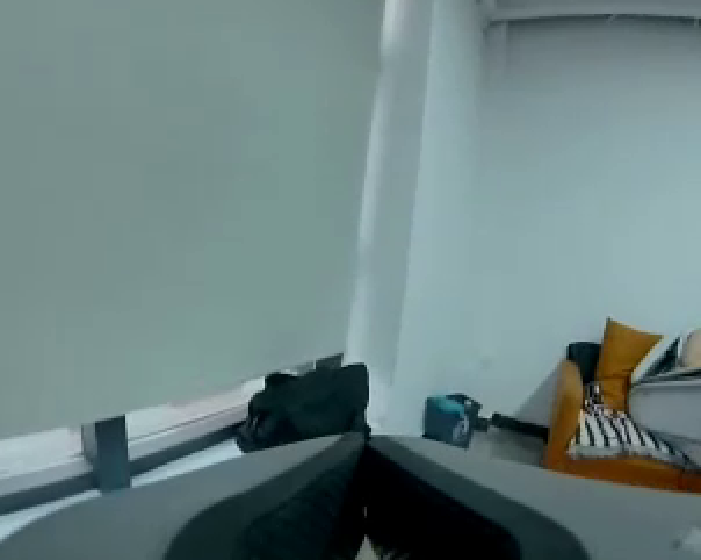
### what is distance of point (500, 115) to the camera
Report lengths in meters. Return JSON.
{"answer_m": 2.000}

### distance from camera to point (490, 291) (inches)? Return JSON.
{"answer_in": 81.7}

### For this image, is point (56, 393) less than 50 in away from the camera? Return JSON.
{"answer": true}

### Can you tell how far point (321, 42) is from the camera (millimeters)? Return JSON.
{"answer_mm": 970}

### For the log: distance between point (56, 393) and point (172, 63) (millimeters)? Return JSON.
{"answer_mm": 679}

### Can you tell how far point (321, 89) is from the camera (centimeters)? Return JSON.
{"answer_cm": 101.2}

